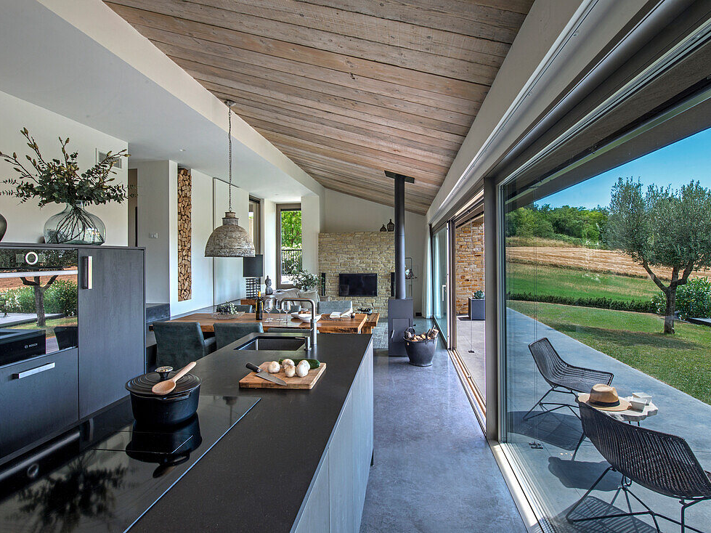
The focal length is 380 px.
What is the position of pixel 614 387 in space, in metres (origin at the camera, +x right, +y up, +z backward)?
(0.82, -0.38, -1.19)

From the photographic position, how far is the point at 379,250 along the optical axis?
8.63 m

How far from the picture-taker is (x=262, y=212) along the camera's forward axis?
30.4 ft

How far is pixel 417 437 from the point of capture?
2.95 m

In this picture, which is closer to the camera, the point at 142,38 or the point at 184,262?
the point at 142,38

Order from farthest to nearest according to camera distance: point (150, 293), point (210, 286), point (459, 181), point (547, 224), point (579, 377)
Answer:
1. point (210, 286)
2. point (150, 293)
3. point (459, 181)
4. point (547, 224)
5. point (579, 377)

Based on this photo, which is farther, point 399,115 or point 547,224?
point 399,115

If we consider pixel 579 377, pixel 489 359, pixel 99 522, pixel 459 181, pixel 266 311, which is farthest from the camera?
pixel 266 311

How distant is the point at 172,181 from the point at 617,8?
18.3 feet

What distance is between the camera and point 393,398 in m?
3.78

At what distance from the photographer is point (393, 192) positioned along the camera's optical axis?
7.07m

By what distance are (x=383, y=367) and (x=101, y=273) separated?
3.24m

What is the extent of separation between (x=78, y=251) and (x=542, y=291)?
3092mm

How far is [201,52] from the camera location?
2.94m

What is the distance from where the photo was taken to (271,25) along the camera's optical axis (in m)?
2.19

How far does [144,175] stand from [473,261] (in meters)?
4.65

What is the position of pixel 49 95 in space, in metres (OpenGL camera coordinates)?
(-2.42, 1.35, -3.13)

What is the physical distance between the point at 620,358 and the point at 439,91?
170 centimetres

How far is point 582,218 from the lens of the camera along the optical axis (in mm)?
1428

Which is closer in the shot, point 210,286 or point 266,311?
point 266,311

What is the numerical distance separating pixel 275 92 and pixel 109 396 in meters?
2.83

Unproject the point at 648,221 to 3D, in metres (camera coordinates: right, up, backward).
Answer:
(0.80, 0.12, -1.02)

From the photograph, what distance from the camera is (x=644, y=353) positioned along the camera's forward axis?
1.05 metres
